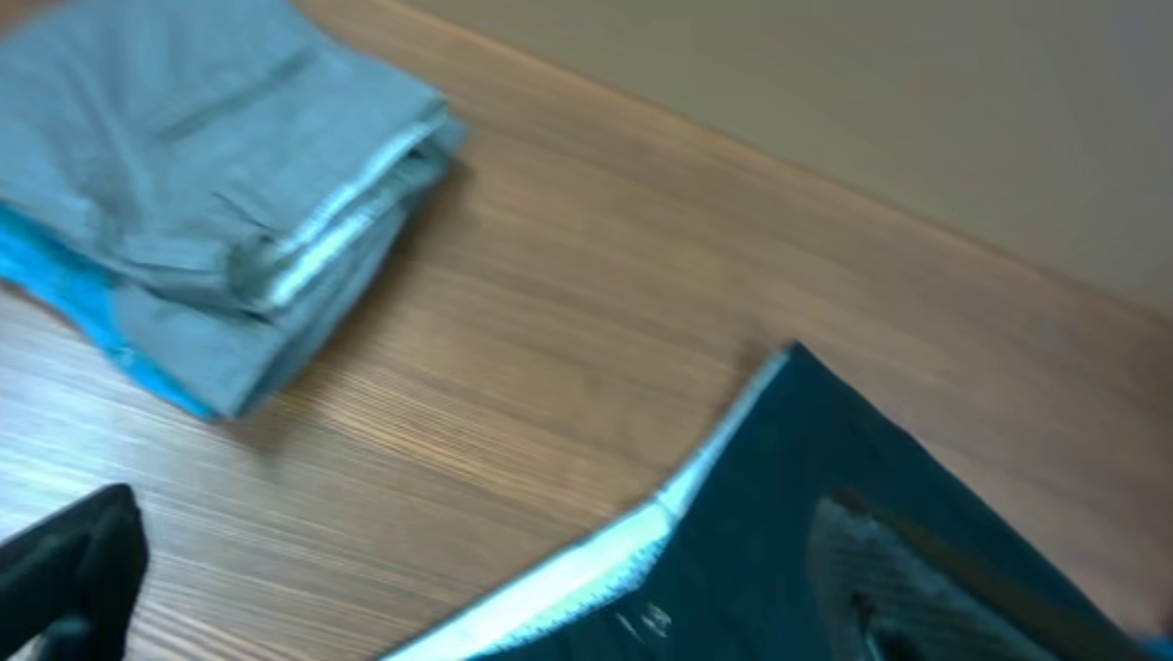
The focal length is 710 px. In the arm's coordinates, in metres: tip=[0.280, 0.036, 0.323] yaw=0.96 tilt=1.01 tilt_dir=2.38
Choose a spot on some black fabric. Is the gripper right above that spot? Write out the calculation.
Black fabric: pixel (722, 605)
Going straight down, the gripper lands at: (333, 645)
Offset right in the image ≈ 0.234 m
Offset up in the image ≈ 0.027 m
Image right, in the arm's axes = (cos(yaw), sin(yaw)) = (cos(0.96), sin(0.96)) = (0.574, 0.819)
Image up, in the arm's axes = (-sin(yaw), cos(yaw)) = (-0.819, 0.574)
Move = offset right × image right + offset up × image up = 0.234 × (0.574, 0.819) + 0.027 × (-0.819, 0.574) = (0.112, 0.207) m
Target = tip + move = (0.280, 0.036) + (0.112, 0.207) = (0.392, 0.243) m
Distance to move = √(0.112² + 0.207²) = 0.235 m
Lined up (within 0.02 m)? 0.235 ≥ 0.02, so no
